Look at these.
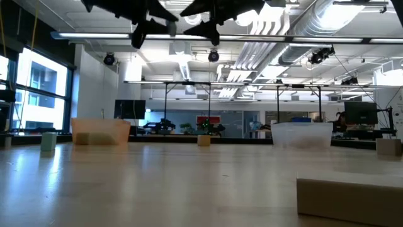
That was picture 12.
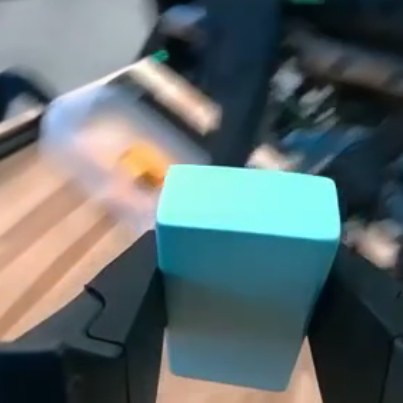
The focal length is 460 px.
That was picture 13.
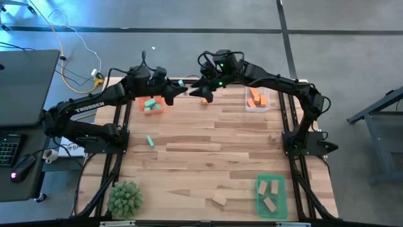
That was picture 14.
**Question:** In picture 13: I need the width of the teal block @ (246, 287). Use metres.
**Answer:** About 0.030 meters.

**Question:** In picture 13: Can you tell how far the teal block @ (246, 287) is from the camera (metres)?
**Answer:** About 0.082 meters.

